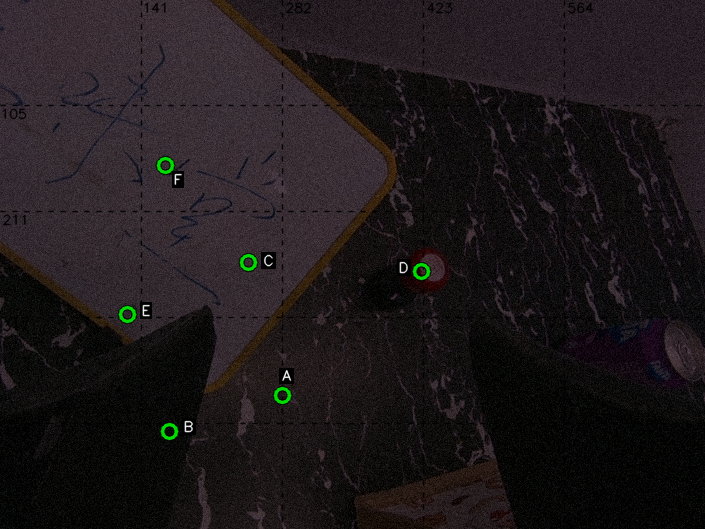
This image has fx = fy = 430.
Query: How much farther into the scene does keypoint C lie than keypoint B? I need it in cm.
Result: Keypoint C sits 16.8cm further back.
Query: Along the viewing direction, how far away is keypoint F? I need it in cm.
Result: It's 27.2cm away.
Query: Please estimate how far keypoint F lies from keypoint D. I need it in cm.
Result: ~19.7cm
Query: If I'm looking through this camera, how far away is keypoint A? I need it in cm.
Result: It's about 34.1cm away.
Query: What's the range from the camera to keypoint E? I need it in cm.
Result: 28.3cm, roughly.
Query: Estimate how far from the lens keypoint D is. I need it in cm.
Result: Its depth is about 33.8cm.
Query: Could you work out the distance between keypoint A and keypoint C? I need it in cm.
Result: The distance is about 12.0cm.
